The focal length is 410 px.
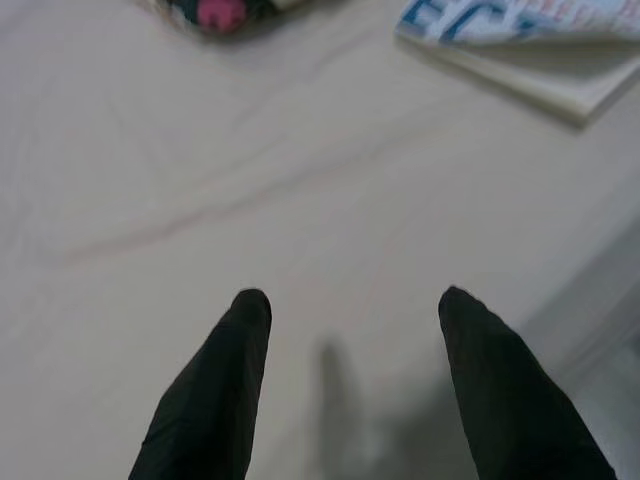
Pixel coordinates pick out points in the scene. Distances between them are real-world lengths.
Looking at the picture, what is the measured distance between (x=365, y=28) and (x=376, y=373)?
0.739 feet

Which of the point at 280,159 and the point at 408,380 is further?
the point at 280,159

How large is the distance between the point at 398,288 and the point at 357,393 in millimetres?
49

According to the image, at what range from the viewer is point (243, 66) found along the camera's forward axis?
316 mm

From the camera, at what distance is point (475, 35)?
226 mm

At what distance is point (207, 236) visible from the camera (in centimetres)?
24.8

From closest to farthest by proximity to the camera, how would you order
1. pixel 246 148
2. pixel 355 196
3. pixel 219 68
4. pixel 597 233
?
pixel 597 233 < pixel 355 196 < pixel 246 148 < pixel 219 68

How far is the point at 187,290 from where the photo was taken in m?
0.23

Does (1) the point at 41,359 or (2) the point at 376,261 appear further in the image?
(1) the point at 41,359

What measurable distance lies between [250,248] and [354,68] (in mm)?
135

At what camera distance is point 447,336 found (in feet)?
0.33

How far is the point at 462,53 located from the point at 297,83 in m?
0.11

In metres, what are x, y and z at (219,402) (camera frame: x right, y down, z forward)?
(-0.016, 0.026, 0.065)

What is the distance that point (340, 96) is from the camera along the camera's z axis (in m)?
0.26

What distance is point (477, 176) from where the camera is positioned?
0.642ft

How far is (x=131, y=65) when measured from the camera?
0.40 m

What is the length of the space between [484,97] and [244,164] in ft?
0.48

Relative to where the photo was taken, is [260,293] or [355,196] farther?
[355,196]

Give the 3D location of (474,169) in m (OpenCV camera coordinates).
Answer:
(0.075, -0.033, 0.198)

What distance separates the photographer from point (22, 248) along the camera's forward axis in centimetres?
32.5

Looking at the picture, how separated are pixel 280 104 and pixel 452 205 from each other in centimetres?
14.3

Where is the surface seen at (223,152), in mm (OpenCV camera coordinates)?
(-65, -58, 278)

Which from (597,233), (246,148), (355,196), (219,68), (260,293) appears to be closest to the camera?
(260,293)
